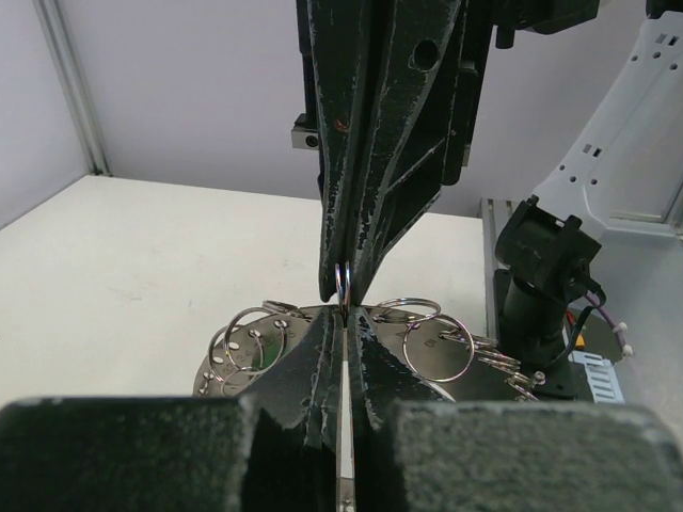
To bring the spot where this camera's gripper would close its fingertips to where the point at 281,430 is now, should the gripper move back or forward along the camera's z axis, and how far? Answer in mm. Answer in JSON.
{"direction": "back", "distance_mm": 106}

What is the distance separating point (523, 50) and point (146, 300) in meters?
0.601

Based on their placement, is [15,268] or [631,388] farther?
[15,268]

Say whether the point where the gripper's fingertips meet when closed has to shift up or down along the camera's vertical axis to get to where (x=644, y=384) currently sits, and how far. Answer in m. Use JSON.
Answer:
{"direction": "down", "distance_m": 0.108}

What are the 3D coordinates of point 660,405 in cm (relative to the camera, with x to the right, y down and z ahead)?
(30.4, 14.3, 42.9)

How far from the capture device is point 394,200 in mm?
178

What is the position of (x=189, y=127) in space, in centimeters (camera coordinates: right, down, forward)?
(-26.8, -22.6, 82.1)

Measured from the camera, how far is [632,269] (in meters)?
0.612

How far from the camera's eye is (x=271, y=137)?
796mm

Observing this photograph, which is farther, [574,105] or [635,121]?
[574,105]

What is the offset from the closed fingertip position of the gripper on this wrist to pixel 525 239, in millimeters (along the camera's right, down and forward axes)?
(173, -36, 287)

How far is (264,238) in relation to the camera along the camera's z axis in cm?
67.8

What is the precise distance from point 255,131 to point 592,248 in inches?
22.40

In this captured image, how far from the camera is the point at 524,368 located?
1.506ft

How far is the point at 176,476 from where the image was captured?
0.100 ft

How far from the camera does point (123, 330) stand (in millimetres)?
524

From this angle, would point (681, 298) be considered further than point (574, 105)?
No

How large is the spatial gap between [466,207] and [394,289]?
0.285 m

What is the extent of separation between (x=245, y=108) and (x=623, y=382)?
66.2 cm

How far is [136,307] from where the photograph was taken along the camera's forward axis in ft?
1.818

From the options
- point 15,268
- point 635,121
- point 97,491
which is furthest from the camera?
point 15,268

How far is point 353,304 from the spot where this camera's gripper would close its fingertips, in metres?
0.006

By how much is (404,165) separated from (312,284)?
0.426 meters

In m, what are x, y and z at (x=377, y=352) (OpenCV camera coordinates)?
(0.008, 0.021, 0.103)

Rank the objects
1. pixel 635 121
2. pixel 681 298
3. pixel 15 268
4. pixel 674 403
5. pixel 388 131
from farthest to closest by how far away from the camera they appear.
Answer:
1. pixel 15 268
2. pixel 681 298
3. pixel 674 403
4. pixel 635 121
5. pixel 388 131

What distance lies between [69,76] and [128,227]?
312 millimetres

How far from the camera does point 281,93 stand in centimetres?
75.1
